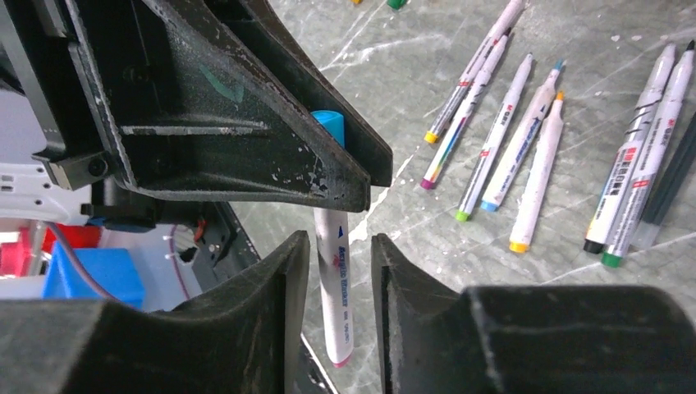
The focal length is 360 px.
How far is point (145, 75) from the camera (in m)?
0.114
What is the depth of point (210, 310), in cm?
7.1
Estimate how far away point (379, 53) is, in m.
0.344
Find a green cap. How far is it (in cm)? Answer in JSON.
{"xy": [610, 260], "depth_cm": 21.0}
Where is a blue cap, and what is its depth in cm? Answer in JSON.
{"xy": [329, 118], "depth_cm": 11.5}
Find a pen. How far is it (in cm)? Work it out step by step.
Position in the image: (597, 234)
Opposite edges: (591, 252), (671, 43)
Apparent span = sqrt((671 - 591)^2 + (252 - 43)^2) = 224 px
Physical span: about 12.8 cm
Distance = focal length * physical span / apparent span = 360 * 12.8 / 224 = 20.6 cm
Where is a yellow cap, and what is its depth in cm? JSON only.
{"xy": [518, 248], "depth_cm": 24.2}
